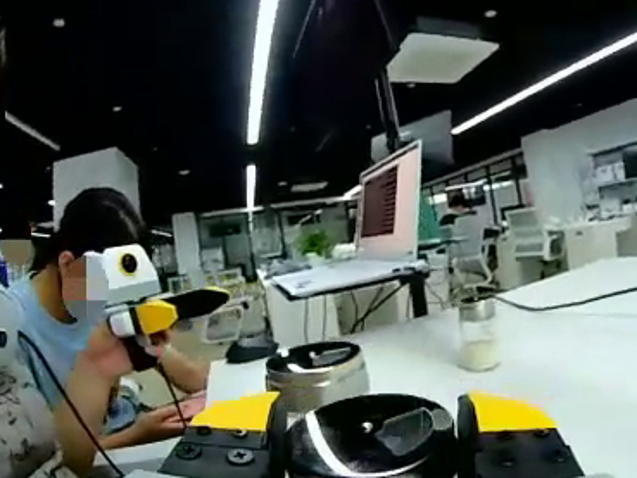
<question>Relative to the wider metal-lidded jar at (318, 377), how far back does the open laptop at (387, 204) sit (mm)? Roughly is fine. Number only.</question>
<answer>651</answer>
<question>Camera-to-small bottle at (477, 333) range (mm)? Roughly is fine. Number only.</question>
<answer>394</answer>
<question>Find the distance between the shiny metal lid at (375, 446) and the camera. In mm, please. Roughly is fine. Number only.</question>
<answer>94</answer>
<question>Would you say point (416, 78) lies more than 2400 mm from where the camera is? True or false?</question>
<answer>True.</answer>
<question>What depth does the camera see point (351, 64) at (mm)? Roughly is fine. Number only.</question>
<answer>723</answer>
